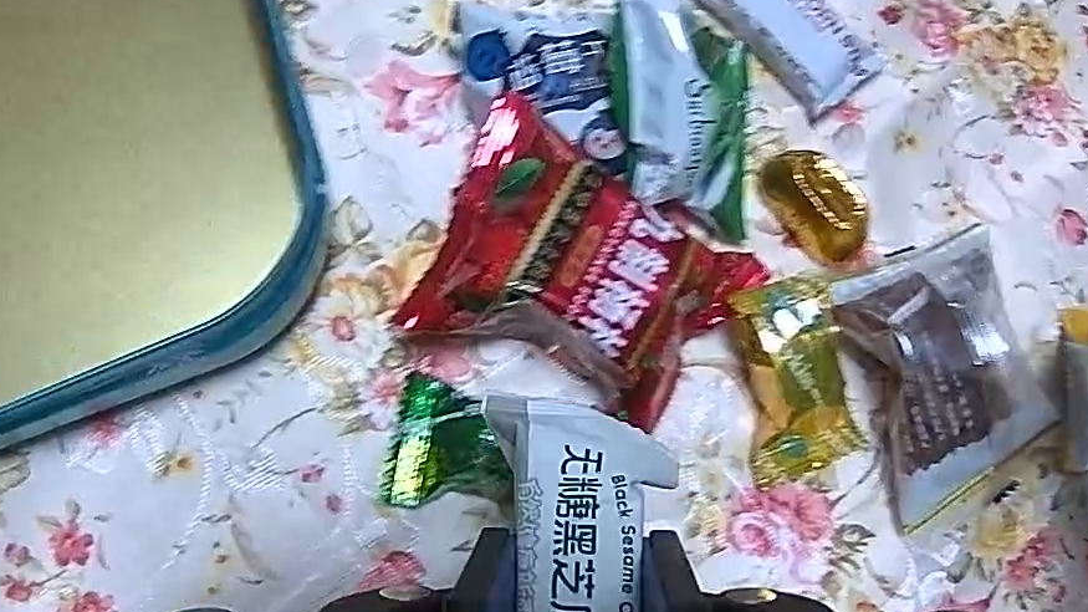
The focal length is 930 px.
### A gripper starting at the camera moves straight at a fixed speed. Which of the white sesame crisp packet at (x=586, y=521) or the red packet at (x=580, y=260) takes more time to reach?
the red packet

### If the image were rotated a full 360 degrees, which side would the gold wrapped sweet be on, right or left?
right

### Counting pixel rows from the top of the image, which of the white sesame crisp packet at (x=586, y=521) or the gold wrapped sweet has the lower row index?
the gold wrapped sweet

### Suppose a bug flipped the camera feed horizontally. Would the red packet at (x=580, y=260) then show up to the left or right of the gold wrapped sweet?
right

